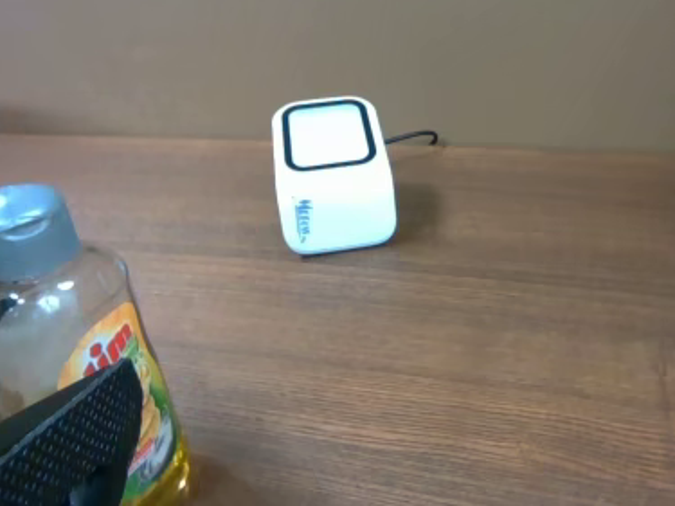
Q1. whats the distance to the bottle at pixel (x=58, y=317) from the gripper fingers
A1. 18.0cm

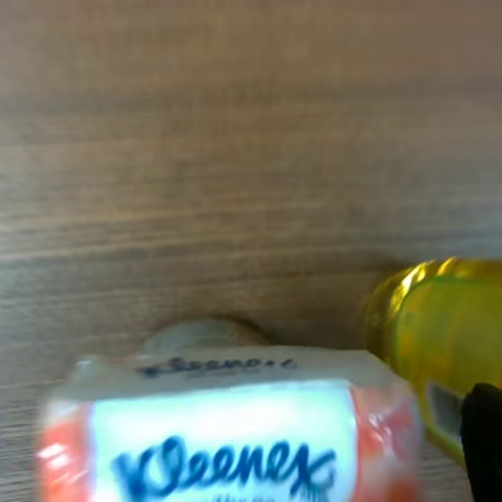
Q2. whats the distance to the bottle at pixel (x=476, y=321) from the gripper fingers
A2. 6.9cm

